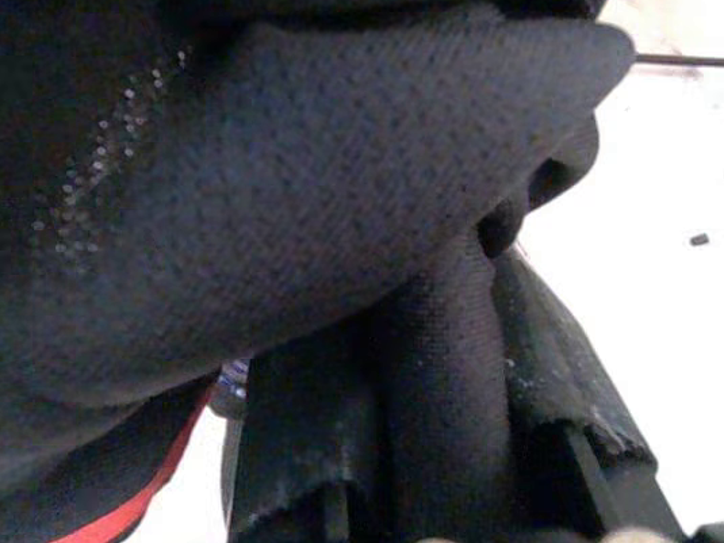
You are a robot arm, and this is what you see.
Distance of the spot at pixel (409,76) from the lens (cm)? Format: JSON
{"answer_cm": 5.0}
I want the one farther from the camera, the spot at pixel (680,211) or the spot at pixel (386,174). Format: JSON
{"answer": "spot at pixel (680,211)"}
From where this photo was taken, how far away is the spot at pixel (65,328) (cm)? Format: JSON
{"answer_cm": 5.2}
Between the spot at pixel (696,271) and the spot at pixel (509,363), what's closest to the camera? Format: JSON
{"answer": "spot at pixel (509,363)"}
Please report the distance between the lens and the spot at pixel (527,503). Measure in cm. Format: JSON
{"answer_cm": 5.9}
